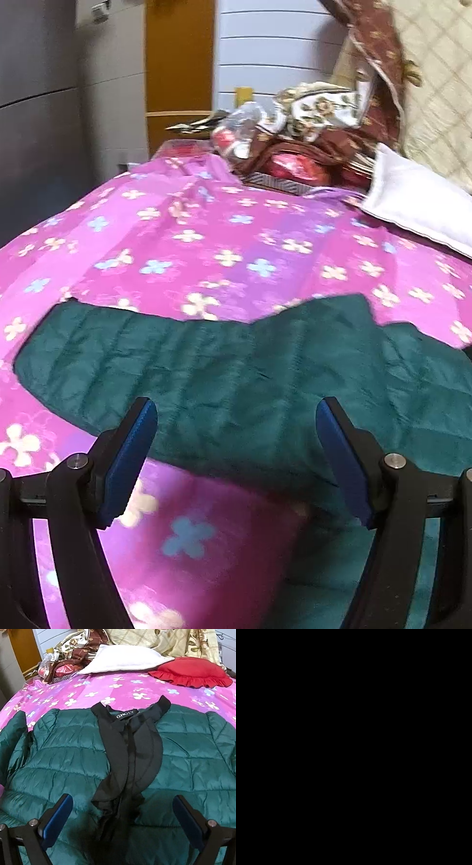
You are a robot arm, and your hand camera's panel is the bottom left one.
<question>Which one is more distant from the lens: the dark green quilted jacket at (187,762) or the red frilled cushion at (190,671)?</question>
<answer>the red frilled cushion</answer>
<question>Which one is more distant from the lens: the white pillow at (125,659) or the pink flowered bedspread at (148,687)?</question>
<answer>the white pillow</answer>
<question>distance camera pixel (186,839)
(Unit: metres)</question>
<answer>0.099 metres</answer>
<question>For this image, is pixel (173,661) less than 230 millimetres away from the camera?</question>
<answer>nope</answer>
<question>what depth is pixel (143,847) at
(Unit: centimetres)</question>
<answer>10.3 centimetres</answer>
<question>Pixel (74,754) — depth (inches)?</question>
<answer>8.0 inches</answer>
